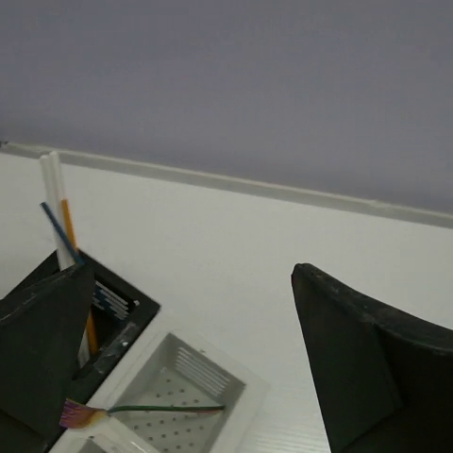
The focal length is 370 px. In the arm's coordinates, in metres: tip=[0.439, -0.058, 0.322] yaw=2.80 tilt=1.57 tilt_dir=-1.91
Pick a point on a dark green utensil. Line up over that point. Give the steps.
Dark green utensil: pixel (166, 409)
Spot straight below the gripper: (151, 422)
Gap right in the image ~ 0.011 m
Gap up in the image ~ 0.007 m
Image right, in the arm's axes = (cos(yaw), sin(yaw)) = (cos(2.80), sin(2.80)) = (-0.942, 0.335)
Image up, in the arm's axes = (-sin(yaw), cos(yaw)) = (-0.335, -0.942)
Move = gap right * image right + gap up * image up = 0.011 * (-0.942, 0.335) + 0.007 * (-0.335, -0.942) = (-0.013, -0.003) m
Goal = tip + move = (0.439, -0.058) + (-0.013, -0.003) = (0.426, -0.061) m
Distance to move = sqrt((-0.013)**2 + (-0.003)**2) = 0.013 m
Lined up before moving (within 0.02 m)? 0.013 < 0.02, so yes
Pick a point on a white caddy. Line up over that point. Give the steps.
White caddy: pixel (194, 363)
Spot straight below the gripper: (151, 422)
Gap right in the image ~ 0.029 m
Gap up in the image ~ 0.032 m
Image right, in the arm's axes = (cos(yaw), sin(yaw)) = (cos(2.80), sin(2.80)) = (-0.942, 0.335)
Image up, in the arm's axes = (-sin(yaw), cos(yaw)) = (-0.335, -0.942)
Move = gap right * image right + gap up * image up = 0.029 * (-0.942, 0.335) + 0.032 * (-0.335, -0.942) = (-0.038, -0.020) m
Goal = tip + move = (0.439, -0.058) + (-0.038, -0.020) = (0.401, -0.078) m
Distance to move = sqrt((-0.038)**2 + (-0.020)**2) = 0.043 m
Lined up before moving (within 0.02 m)? 0.043 >= 0.02, so no
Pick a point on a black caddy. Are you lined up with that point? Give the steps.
Black caddy: pixel (128, 310)
Spot straight below the gripper: (151, 422)
Gap right in the image ~ -0.032 m
Gap up in the image ~ 0.069 m
Image right, in the arm's axes = (cos(yaw), sin(yaw)) = (cos(2.80), sin(2.80)) = (-0.942, 0.335)
Image up, in the arm's axes = (-sin(yaw), cos(yaw)) = (-0.335, -0.942)
Move = gap right * image right + gap up * image up = -0.032 * (-0.942, 0.335) + 0.069 * (-0.335, -0.942) = (0.007, -0.076) m
Goal = tip + move = (0.439, -0.058) + (0.007, -0.076) = (0.446, -0.134) m
Distance to move = sqrt(0.007**2 + (-0.076)**2) = 0.076 m
Lined up (within 0.02 m)? 0.076 >= 0.02, so no
